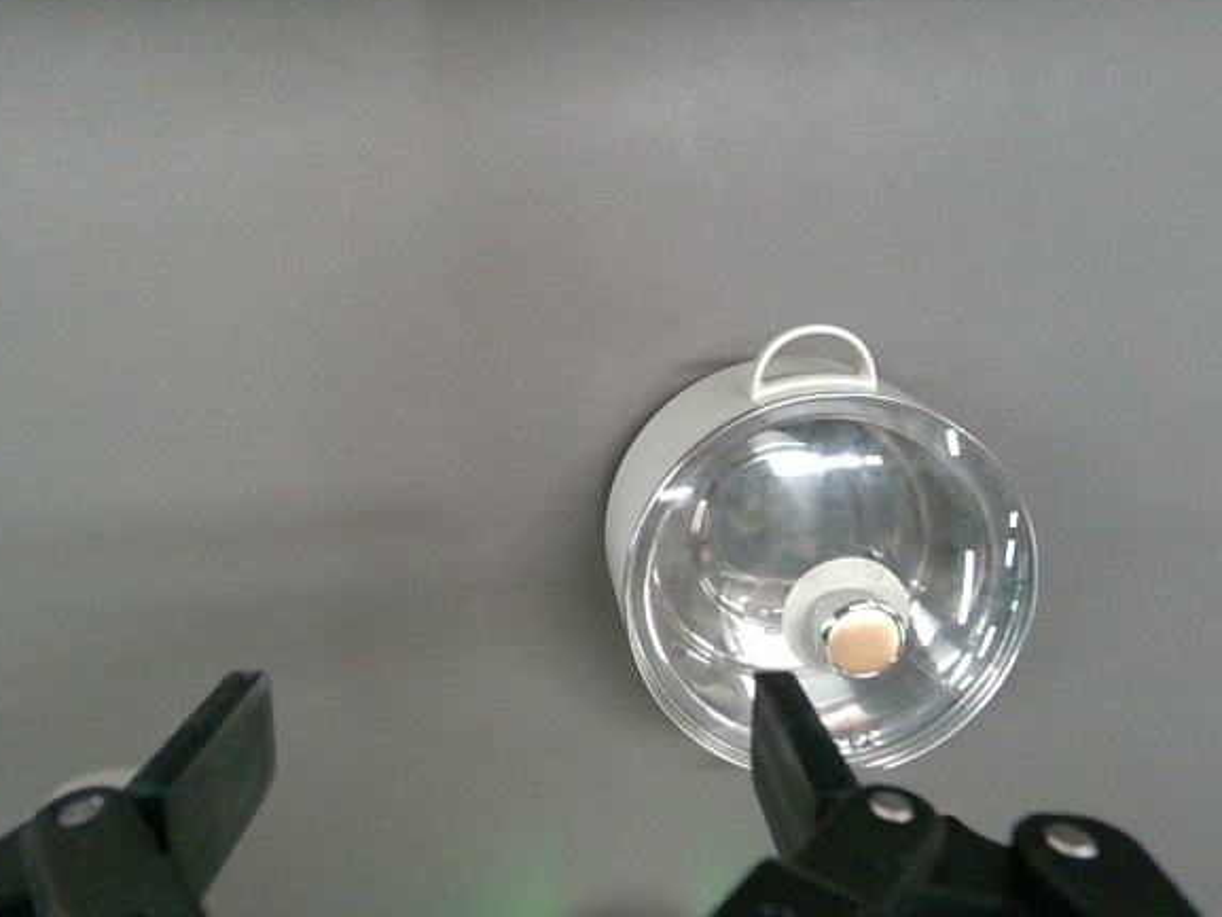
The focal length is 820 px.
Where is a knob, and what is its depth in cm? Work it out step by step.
Pixel: (856, 636)
Opposite edges: (824, 640), (903, 640)
Size in the image = 903 − 824 = 79 px
Real size ≈ 4.2 cm
Distance from the camera = focal length × real size ÷ size in the image = 820 × 4.2 ÷ 79 = 43.6 cm
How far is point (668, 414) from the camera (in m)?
0.54
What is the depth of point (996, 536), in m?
0.50
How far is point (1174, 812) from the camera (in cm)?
64.7
